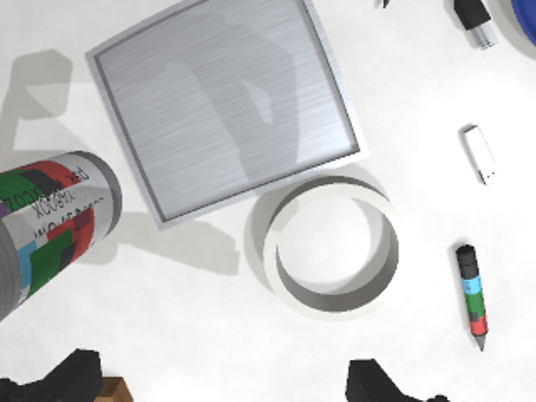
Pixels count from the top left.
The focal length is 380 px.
Question: Give the up/down error between the gripper's forward axis and the plug, measured in the wrist camera view. No need to be exact. Reply in plain English.
Answer: Roughly 181 mm up.

Question: What offset, measured in the gripper's frame, separates the fingertips from the cube? No need to be exact. Reply in plain English.
Answer: That's 104 mm to the left, 98 mm down and 125 mm forward.

Question: Distance-wise, which is closer to the fingertips: the USB stick or the roll of tape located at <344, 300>? Reply in plain English.
Answer: The roll of tape is the nearer one.

Question: Before grasping the marker located at <473, 292>, what lateral and vertical alignment move is needed? No need to be exact. Reply in plain English.
Answer: You'd go 167 mm to the right and 4 mm up.

Question: Is the tray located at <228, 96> inside 78 mm of the manipulator's finger tips? Write 1 for yes and 0 for no.
Answer: 0

Question: Would you say the plug is left or right of the gripper? Reply in plain English.
Answer: Right, I think.

Question: I'm trying to aim at the surface at <501, 401> — tell me the sideways and up/down shift. No need to be exact. Reply in plain English.
Answer: The move is 245 mm to the right and 117 mm down.

Question: What planar nudge makes the fingers point straight at the surface at <10, 72>? No need to be exact. Reply in plain English.
Answer: Move 168 mm to the left and 166 mm up to align with the surface at <10, 72>.

